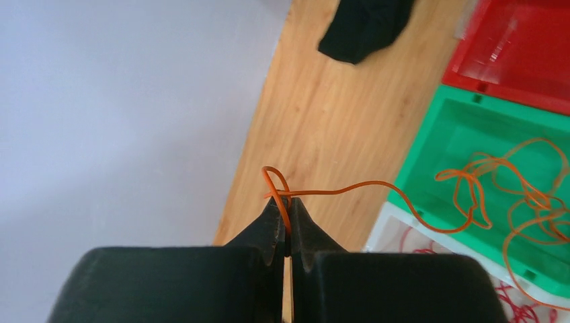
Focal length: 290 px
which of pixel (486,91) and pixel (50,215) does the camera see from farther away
Pixel (50,215)
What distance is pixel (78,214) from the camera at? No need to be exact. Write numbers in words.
Sixteen inches
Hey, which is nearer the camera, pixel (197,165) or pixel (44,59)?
Pixel (44,59)
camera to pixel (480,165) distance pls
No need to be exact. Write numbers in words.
Twelve inches
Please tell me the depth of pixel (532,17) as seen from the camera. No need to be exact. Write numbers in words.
Eleven inches
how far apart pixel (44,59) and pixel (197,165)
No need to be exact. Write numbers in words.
Ten inches
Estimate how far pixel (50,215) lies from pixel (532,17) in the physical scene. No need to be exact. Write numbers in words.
Twenty-four inches
